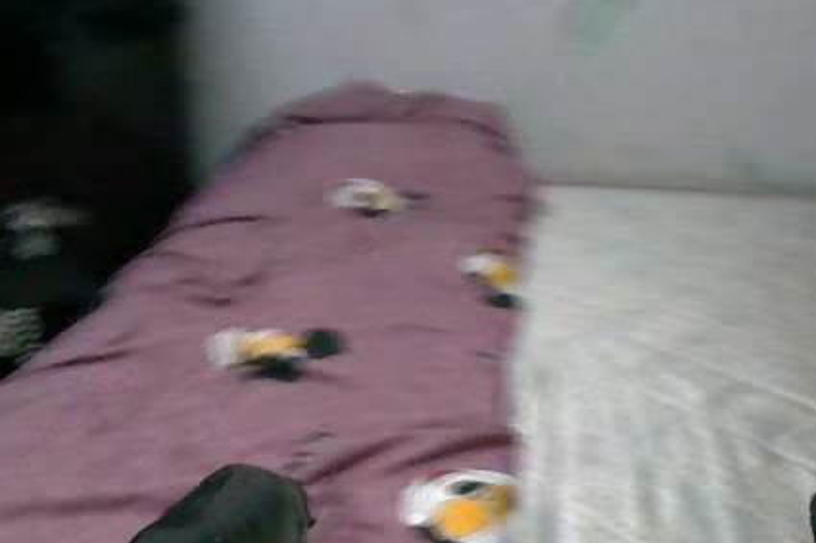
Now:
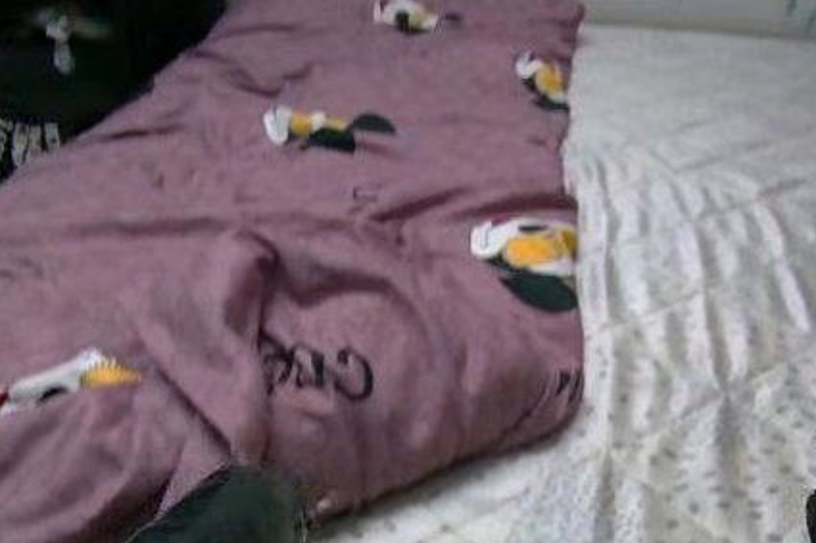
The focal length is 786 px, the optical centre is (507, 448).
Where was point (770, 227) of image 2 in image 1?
[711, 451]
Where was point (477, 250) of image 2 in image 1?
[409, 518]
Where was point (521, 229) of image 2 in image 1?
[454, 489]
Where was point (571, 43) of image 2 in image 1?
[522, 221]
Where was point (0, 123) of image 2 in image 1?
out of view
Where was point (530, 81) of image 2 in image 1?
[481, 275]
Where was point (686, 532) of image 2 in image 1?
out of view
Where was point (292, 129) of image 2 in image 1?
[240, 353]
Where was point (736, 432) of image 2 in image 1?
out of view
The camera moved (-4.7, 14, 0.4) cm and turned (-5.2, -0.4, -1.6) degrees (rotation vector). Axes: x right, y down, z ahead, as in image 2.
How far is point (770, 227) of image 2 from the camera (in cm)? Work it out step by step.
Same point in image 1: (711, 451)
Lens distortion: small
With the camera's turn undone = (711, 451) rotated by (5.2, 0.4, 1.6) degrees = (718, 385)
Shift in y = 385 - 227 = 158 px
Pixels from centre = 385 - 448 = -63 px
Depth = (focal length * move down - pixels from centre * move ahead) / shift = (786 * 14 - (-63) * 0.4) / 158 = (11004 - (-25.2)) / 158 = 11029.2 / 158 = 69.8 cm
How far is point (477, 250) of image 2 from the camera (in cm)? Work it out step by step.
Same point in image 1: (409, 518)
Lens distortion: small
With the camera's turn undone = (409, 518) rotated by (5.2, 0.4, 1.6) degrees = (414, 444)
Shift in y = 444 - 250 = 194 px
Pixels from centre = 444 - 448 = -4 px
Depth = (focal length * move down - pixels from centre * move ahead) / shift = (786 * 14 - (-4) * 0.4) / 194 = (11004 - (-1.6)) / 194 = 11005.6 / 194 = 56.7 cm
